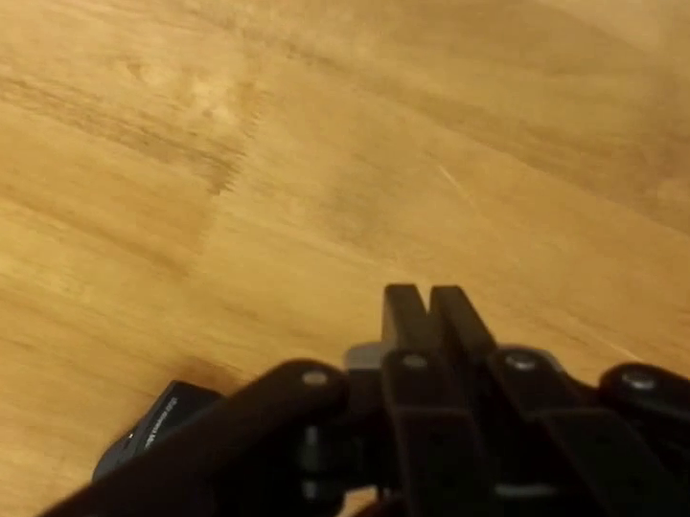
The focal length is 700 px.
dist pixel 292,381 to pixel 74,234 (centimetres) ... 26.2
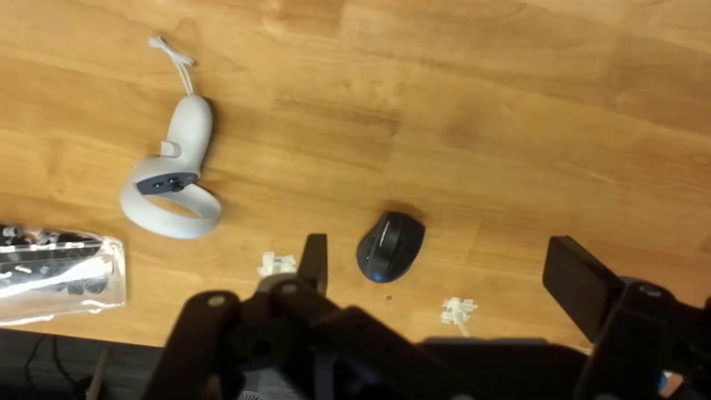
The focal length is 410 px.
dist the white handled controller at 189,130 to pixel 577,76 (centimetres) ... 39.0
